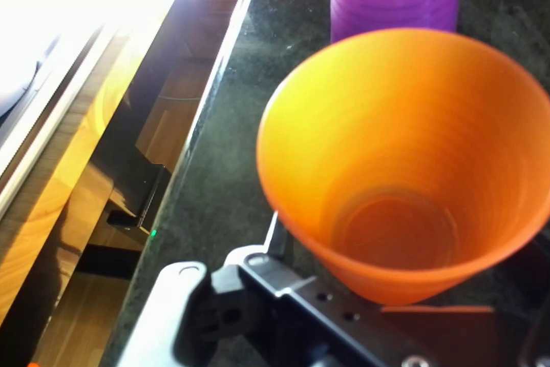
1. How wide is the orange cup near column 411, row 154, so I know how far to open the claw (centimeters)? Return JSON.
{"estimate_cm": 7.4}
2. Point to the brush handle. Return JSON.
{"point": null}
